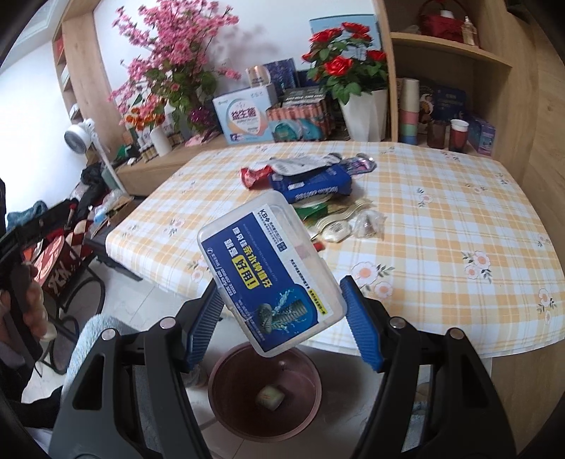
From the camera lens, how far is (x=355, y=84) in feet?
1.57

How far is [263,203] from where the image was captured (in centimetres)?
11.1

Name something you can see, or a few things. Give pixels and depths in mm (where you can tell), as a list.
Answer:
- fan (81, 134)
- blue label (270, 272): 103 mm
- bin (265, 392): 506 mm

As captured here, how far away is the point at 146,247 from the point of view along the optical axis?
44.8 cm

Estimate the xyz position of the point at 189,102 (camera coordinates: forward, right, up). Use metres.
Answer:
(0.990, -0.523, 0.690)

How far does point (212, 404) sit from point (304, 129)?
84.1 cm

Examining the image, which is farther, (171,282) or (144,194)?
(144,194)

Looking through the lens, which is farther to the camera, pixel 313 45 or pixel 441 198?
pixel 313 45

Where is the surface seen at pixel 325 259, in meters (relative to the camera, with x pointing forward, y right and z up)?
(0.327, 0.065, -0.051)

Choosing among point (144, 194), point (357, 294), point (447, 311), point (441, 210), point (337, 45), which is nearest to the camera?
point (357, 294)

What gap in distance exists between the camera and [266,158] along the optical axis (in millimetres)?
652

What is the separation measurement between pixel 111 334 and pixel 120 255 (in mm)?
571

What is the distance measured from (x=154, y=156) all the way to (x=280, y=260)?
1539 millimetres

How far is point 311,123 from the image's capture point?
0.66 m

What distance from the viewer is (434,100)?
22.77 inches

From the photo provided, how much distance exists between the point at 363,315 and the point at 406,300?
0.21 m

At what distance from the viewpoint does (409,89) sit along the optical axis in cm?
47.3

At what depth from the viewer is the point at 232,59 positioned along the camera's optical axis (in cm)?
88.9
